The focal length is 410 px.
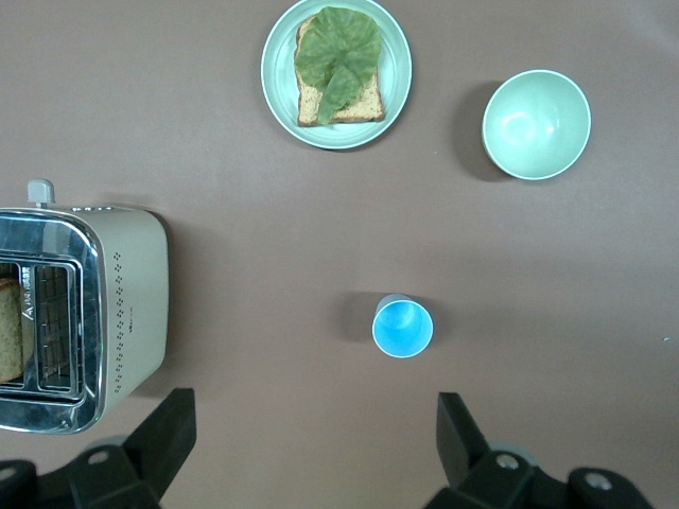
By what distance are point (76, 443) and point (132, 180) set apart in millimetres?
430

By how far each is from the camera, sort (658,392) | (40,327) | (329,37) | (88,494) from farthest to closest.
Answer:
1. (658,392)
2. (329,37)
3. (40,327)
4. (88,494)

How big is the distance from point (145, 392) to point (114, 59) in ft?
1.607

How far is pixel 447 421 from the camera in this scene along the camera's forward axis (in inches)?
5.35

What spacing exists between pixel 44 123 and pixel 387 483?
0.743 meters

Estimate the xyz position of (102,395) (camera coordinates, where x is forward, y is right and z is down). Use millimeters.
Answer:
(462, -273, 154)

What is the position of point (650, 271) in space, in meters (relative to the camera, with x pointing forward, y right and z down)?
(0.590, 0.446, 0.019)

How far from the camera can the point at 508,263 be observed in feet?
1.948

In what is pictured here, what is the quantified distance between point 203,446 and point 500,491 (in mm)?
655

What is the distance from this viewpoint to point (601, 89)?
55.7 cm

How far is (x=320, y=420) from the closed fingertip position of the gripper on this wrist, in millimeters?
508

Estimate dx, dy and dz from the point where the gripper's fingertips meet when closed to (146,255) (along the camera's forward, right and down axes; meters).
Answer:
(0.367, -0.244, -0.068)

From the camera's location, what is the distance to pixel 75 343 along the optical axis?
0.447 m

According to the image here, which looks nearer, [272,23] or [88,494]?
[88,494]

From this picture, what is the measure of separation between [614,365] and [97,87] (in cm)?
85.4

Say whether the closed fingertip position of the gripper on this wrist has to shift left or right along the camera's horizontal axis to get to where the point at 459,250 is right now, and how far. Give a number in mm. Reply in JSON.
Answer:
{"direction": "right", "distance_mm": 179}

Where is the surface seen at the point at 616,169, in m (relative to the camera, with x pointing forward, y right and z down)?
(0.571, 0.384, -0.126)

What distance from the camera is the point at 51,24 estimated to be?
560 millimetres

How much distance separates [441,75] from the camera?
0.559 m

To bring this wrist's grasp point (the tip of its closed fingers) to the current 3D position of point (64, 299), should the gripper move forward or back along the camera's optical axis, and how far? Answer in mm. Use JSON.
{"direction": "forward", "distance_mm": 307}

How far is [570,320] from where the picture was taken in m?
0.604

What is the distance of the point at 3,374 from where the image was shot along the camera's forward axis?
442 millimetres

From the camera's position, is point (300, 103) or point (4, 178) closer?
point (300, 103)

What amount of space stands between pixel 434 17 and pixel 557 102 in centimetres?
19.9

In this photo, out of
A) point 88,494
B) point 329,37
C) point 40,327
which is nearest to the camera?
point 88,494

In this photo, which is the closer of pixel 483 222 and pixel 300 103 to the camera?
pixel 300 103

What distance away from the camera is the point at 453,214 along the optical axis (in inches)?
23.06
